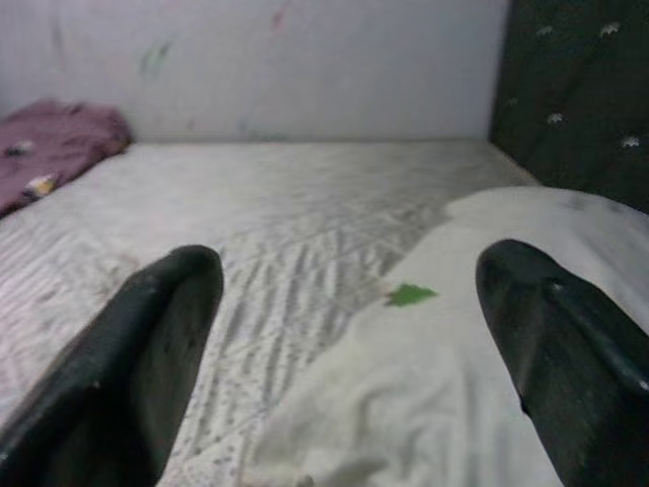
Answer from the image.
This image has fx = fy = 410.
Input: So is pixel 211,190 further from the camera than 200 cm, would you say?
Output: no
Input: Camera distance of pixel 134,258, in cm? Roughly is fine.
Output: about 73 cm
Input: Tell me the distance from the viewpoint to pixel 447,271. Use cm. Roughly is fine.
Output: about 40 cm
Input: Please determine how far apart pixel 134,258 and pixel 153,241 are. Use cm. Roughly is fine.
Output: about 6 cm
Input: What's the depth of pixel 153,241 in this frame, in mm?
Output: about 778 mm
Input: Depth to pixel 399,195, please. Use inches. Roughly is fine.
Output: about 37 in
